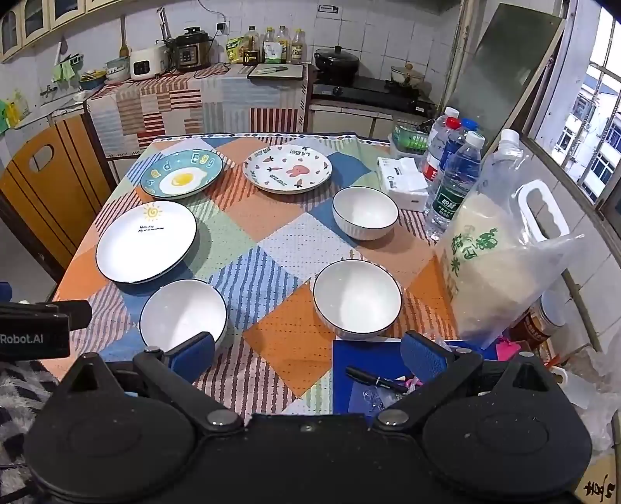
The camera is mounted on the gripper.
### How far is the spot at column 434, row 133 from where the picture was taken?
56 centimetres

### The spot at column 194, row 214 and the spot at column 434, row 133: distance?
55 centimetres

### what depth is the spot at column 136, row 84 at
121 centimetres

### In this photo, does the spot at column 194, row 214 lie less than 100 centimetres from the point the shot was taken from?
yes

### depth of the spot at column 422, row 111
134 centimetres

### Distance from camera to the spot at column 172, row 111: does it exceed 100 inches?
no

